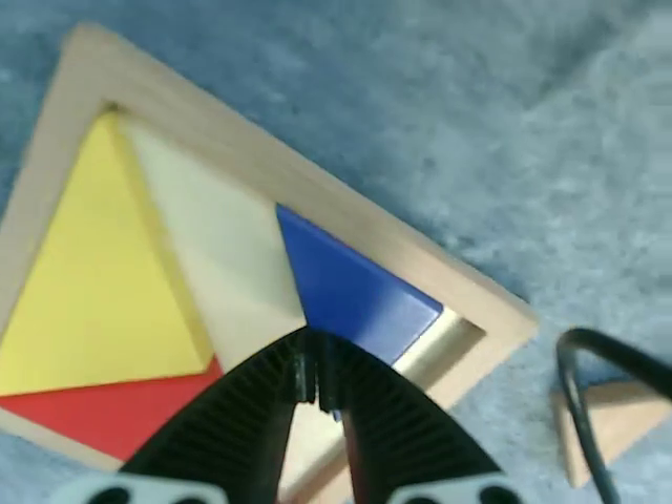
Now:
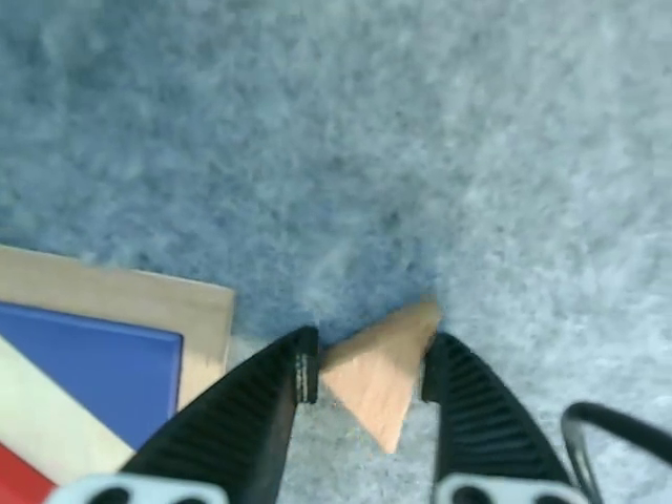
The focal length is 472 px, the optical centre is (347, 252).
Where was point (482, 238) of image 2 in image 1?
out of view
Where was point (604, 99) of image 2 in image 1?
out of view
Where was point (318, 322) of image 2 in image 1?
[582, 361]
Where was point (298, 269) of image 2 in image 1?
[603, 311]
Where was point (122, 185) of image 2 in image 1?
[502, 184]
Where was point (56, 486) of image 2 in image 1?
hidden
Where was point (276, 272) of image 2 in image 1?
[581, 308]
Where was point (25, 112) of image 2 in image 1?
[460, 80]
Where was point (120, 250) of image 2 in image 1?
[451, 242]
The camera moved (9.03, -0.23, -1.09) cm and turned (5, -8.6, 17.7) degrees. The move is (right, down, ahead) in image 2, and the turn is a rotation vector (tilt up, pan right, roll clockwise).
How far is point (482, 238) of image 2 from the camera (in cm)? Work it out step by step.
Match in image 1: out of view, so can't triangulate
Depth ≈ 10.7 cm
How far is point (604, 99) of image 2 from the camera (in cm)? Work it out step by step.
Match in image 1: out of view, so can't triangulate
Depth ≈ 9.4 cm
